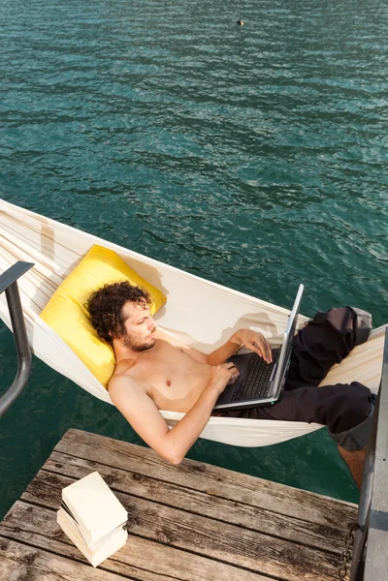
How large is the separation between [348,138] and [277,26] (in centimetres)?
742

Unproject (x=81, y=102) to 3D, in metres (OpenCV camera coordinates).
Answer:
(-1.67, -2.81, 8.28)

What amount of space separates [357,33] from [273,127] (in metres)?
6.39

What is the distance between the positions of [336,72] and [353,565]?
9.40m

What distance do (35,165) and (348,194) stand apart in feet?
11.5

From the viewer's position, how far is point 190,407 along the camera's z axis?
261 centimetres

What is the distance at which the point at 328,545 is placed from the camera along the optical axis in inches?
86.7

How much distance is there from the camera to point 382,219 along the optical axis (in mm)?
5273

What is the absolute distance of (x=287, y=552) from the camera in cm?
217

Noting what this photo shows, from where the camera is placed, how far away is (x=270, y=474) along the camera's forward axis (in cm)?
293

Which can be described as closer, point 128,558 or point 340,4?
point 128,558

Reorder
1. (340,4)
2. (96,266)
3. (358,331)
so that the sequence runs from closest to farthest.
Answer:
(358,331)
(96,266)
(340,4)

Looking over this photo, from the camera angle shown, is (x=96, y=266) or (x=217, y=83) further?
(x=217, y=83)

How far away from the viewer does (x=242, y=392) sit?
2656mm

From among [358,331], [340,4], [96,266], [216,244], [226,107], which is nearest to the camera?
[358,331]

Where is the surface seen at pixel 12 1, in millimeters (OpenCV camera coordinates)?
(-5143, -8187, 15742)

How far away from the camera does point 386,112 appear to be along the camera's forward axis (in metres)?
7.86

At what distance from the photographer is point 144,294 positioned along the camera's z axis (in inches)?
113

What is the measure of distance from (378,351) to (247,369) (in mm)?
633

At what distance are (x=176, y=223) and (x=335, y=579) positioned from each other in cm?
368

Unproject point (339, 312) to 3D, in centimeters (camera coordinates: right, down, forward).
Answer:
(71, 11, 272)

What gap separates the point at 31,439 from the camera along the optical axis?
3.12m
